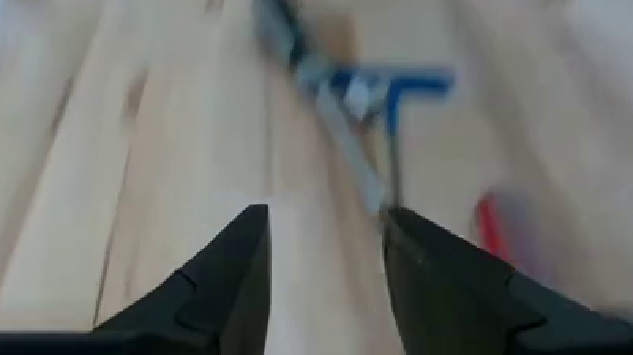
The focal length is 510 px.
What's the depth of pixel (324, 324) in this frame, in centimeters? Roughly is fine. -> 22 cm.
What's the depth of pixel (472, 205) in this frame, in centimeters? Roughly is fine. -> 26 cm.
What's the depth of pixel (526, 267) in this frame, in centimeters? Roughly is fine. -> 22 cm.
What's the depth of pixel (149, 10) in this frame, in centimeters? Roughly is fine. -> 36 cm.
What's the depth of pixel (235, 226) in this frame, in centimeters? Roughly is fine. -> 9 cm.
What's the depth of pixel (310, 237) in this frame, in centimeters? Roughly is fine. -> 24 cm.
